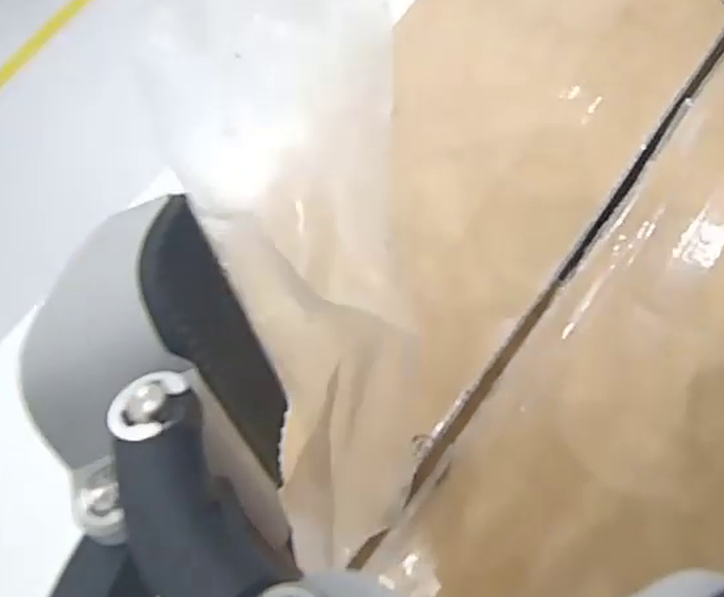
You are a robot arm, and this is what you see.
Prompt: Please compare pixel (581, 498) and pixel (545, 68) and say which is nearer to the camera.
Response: pixel (581, 498)

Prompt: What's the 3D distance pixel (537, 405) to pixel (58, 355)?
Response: 110 mm

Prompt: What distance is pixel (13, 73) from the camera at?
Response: 2085 mm

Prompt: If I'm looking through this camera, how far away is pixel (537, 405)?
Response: 165 mm

